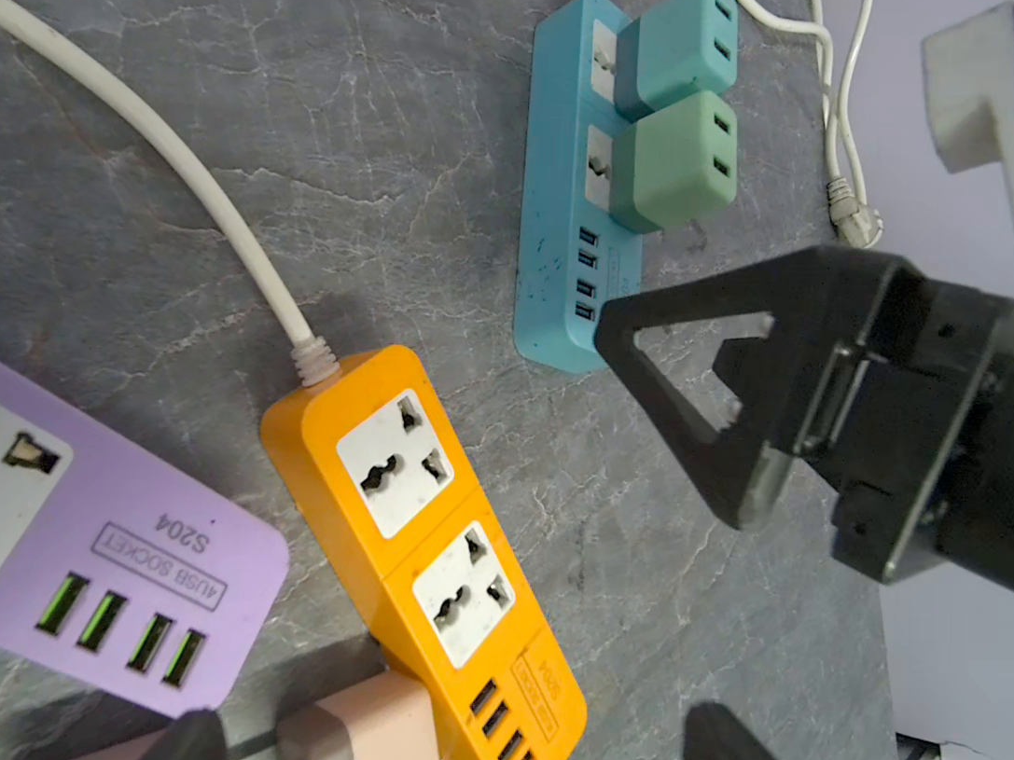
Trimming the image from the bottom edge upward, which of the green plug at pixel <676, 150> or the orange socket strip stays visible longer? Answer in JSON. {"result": "the green plug"}
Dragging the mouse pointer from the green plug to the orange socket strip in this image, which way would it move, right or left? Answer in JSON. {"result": "left"}
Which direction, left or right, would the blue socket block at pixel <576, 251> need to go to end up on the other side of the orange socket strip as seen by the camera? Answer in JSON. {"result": "left"}
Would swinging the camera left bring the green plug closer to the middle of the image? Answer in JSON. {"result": "no"}
